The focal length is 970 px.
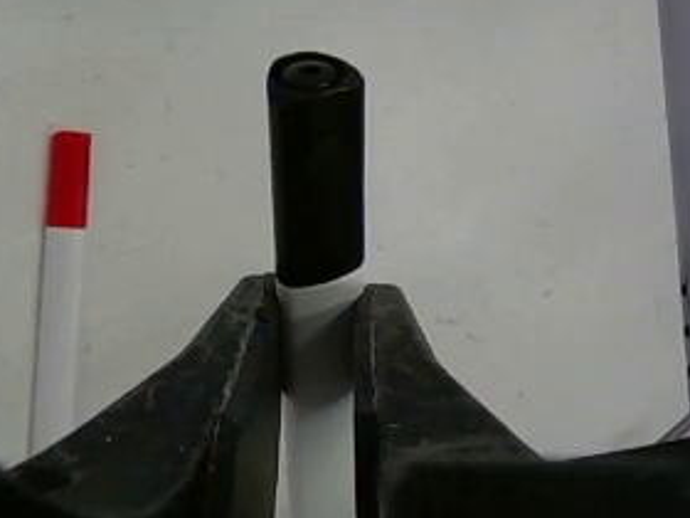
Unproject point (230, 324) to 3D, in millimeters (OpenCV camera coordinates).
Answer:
(-14, 8, 123)

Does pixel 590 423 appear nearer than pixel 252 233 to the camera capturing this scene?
No

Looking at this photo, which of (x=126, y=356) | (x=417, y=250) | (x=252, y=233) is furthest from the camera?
(x=417, y=250)

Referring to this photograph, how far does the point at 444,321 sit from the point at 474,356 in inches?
1.18

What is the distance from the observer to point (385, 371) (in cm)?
10.5

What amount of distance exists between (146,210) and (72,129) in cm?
3.9

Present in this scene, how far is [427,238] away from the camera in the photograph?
43.8 cm

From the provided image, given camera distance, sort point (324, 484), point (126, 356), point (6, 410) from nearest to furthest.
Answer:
point (324, 484) → point (6, 410) → point (126, 356)

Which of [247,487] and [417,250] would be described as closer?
[247,487]

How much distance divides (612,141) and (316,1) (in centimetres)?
24.1

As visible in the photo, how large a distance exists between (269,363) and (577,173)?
41.9 centimetres

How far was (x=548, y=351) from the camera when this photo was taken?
1.699 ft

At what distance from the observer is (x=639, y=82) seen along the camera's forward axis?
0.569 metres

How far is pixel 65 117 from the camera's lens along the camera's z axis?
307 millimetres

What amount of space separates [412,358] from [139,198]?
0.235 m

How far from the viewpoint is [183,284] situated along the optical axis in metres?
0.345

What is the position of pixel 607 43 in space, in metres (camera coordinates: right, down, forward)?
(0.149, -0.122, 0.539)

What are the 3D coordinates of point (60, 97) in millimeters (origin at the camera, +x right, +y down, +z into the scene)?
(-90, -51, 305)

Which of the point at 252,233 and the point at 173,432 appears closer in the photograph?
the point at 173,432

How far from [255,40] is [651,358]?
0.360 metres

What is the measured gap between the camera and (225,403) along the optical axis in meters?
0.099

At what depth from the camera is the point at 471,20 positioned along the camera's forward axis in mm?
449

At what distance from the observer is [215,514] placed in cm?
9.4
